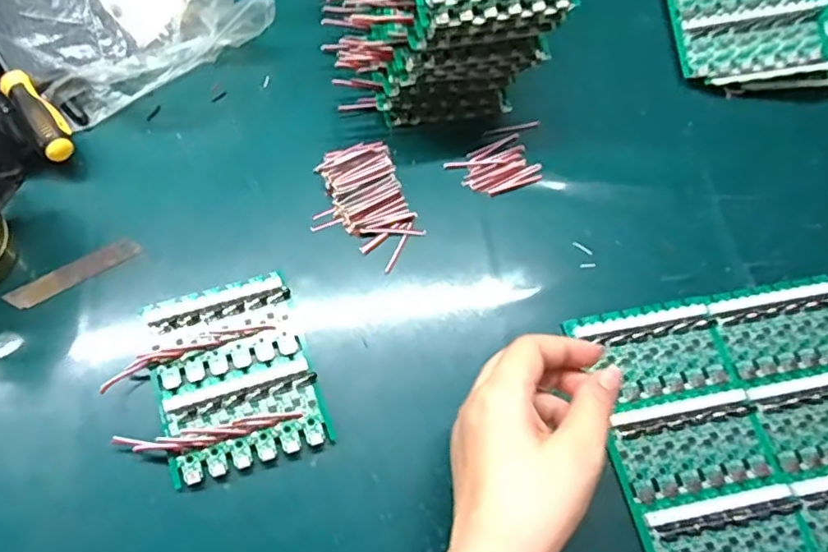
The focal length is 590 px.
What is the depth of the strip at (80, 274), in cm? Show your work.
Opposite edges: (10, 305), (135, 244)
True size ≈ 10.2 cm
Size in the image = √((135 - 10)² + (305 - 244)²) = 139 px
Depth = focal length · true size / size in the image = 590 · 10.2 / 139 = 43.3 cm
